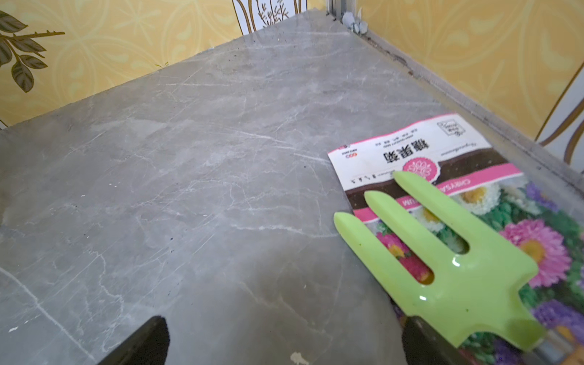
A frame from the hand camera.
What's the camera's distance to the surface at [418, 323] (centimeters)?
9 cm
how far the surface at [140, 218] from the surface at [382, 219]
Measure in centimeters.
20 cm
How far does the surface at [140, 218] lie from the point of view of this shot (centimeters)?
21 cm
